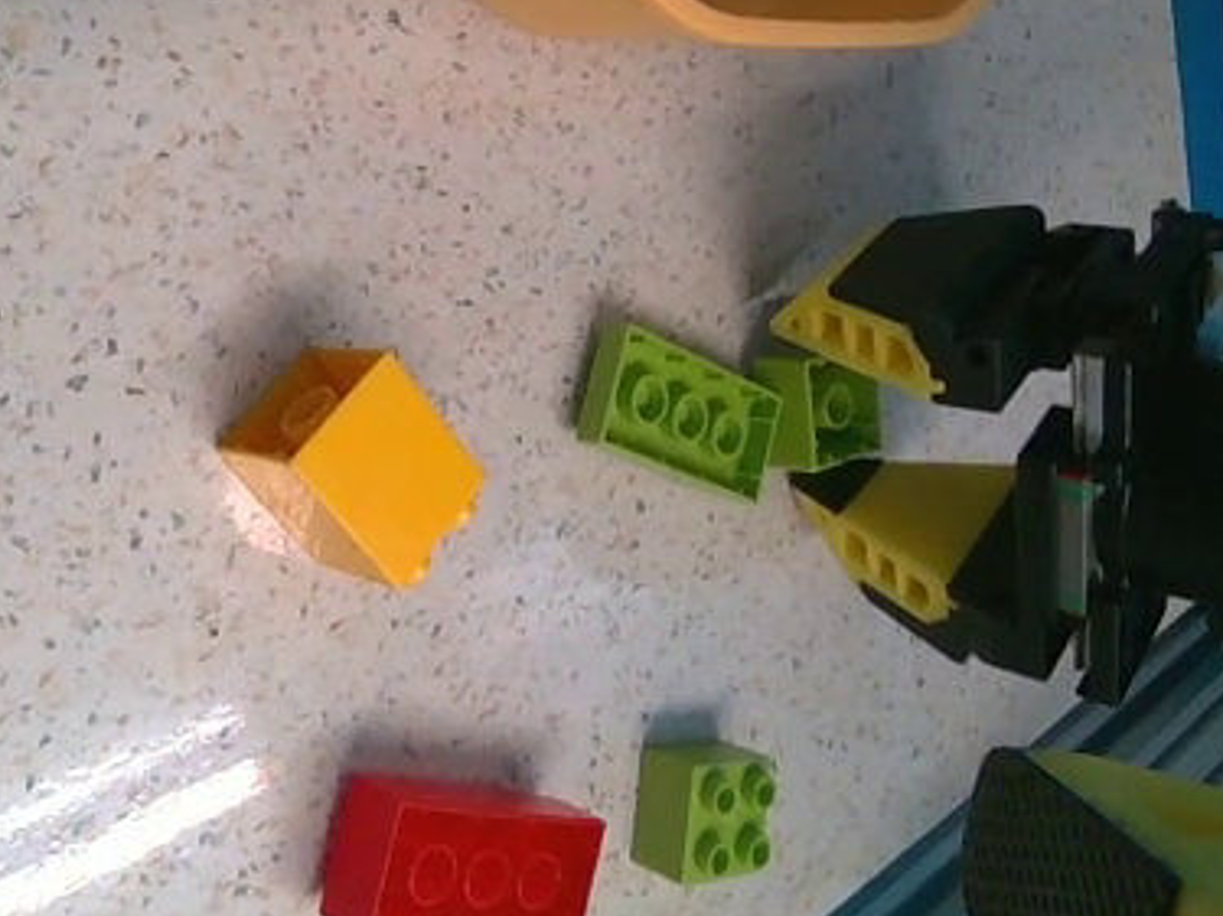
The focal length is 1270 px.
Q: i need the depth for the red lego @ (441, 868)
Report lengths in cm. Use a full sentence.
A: The camera is separated from the red lego @ (441, 868) by 28 centimeters.
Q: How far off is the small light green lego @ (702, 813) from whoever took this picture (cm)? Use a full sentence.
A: In this image, the depth of the small light green lego @ (702, 813) is roughly 33 centimeters.
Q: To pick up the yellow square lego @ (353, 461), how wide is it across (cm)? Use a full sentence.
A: The physical width of the yellow square lego @ (353, 461) comes out to 5 centimeters.
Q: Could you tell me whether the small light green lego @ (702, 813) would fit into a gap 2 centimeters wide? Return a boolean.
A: False
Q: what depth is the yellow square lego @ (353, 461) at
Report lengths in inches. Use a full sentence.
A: From the viewpoint of this photo, the yellow square lego @ (353, 461) is 10 inches away.
